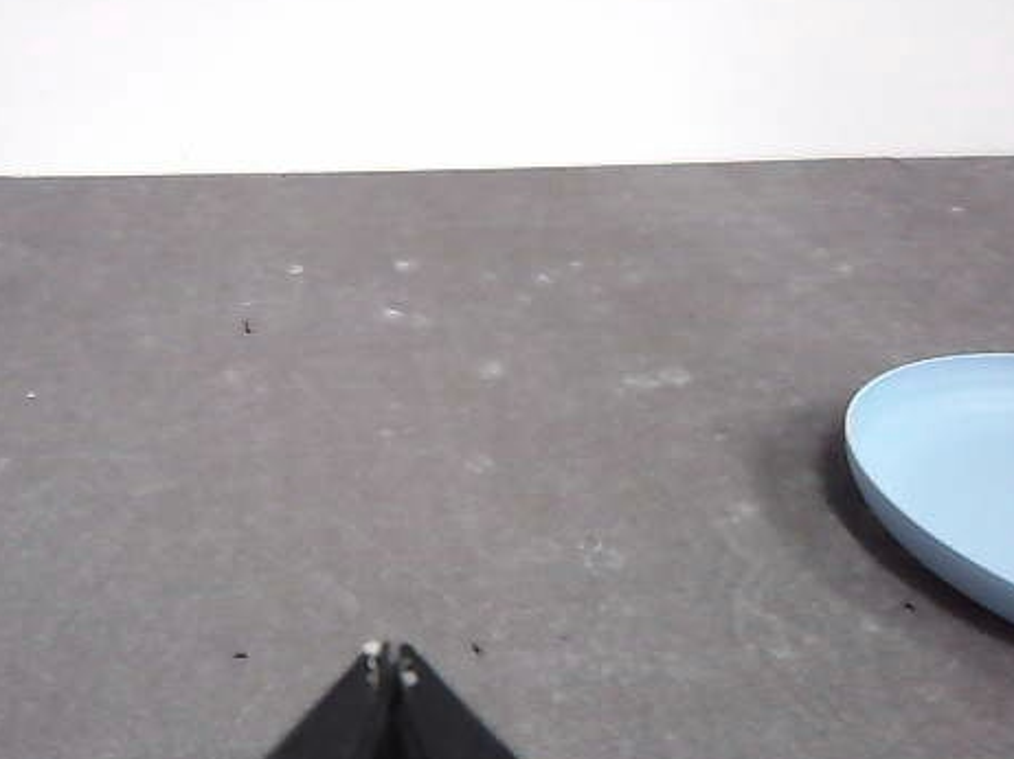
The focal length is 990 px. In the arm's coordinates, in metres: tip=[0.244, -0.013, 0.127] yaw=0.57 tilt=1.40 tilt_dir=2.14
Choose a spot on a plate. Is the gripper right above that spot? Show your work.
Plate: at (960, 442)
Spot straight below the gripper: below the picture
Error right in the picture ≈ 0.227 m
Error up in the picture ≈ 0.260 m
Picture right, in the arm's axes = (cos(yaw), sin(yaw)) = (cos(0.57), sin(0.57)) = (0.842, 0.540)
Picture up, in the arm's axes = (-sin(yaw), cos(yaw)) = (-0.540, 0.842)
Move = error right × picture right + error up × picture up = 0.227 × (0.842, 0.540) + 0.260 × (-0.540, 0.842) = (0.051, 0.342) m
Target = tip + move = (0.244, -0.013) + (0.051, 0.342) = (0.295, 0.329) m
Length of the move = √(0.051² + 0.342²) = 0.346 m
Lined up (within 0.02 m)? 0.346 ≥ 0.02, so no
